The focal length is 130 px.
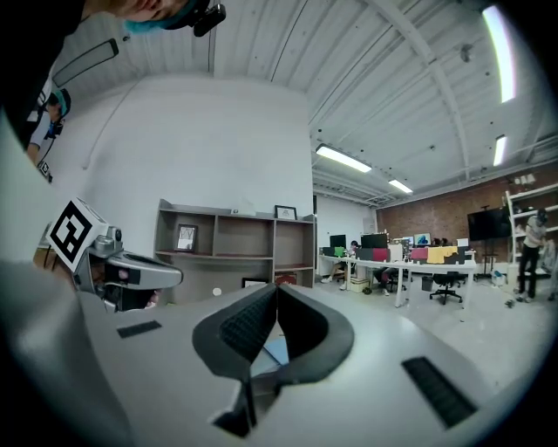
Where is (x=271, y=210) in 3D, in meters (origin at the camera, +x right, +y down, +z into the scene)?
(-0.056, -0.069, 0.861)

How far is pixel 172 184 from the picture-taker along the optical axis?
26.30 inches

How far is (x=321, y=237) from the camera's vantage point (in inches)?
157.89

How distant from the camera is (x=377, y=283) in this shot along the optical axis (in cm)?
270.4

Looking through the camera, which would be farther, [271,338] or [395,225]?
[395,225]

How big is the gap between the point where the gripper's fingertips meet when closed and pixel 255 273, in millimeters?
730

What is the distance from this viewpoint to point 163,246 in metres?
0.58

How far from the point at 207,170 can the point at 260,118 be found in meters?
0.66

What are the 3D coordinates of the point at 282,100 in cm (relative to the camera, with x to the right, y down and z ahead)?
(2.0, -122.8, 106.5)

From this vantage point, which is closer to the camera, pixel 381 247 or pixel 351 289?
pixel 381 247

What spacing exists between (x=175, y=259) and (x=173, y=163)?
60.9 cm

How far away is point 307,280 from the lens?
0.80 metres

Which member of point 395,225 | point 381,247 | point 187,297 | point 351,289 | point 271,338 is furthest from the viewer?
point 395,225

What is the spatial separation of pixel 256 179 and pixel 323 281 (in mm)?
3455

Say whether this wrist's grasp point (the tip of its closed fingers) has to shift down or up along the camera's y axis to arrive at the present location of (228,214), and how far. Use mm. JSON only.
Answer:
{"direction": "up", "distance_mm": 88}

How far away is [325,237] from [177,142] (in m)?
4.13

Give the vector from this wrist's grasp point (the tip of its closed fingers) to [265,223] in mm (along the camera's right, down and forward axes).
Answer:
(-86, -42, 728)

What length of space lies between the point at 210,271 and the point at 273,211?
1.762ft

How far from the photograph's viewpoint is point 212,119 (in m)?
0.81

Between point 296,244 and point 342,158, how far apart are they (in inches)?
69.40

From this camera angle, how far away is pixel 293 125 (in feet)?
3.44

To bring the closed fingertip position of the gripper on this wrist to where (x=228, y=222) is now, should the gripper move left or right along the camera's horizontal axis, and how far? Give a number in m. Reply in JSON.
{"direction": "left", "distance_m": 0.301}

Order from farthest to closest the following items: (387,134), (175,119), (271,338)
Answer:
1. (387,134)
2. (175,119)
3. (271,338)

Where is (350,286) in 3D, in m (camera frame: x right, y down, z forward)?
(1.634, 1.531, 2.680)

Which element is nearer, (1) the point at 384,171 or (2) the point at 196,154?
(2) the point at 196,154

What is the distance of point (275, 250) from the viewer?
831mm

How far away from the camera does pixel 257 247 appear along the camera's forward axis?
79.7 centimetres
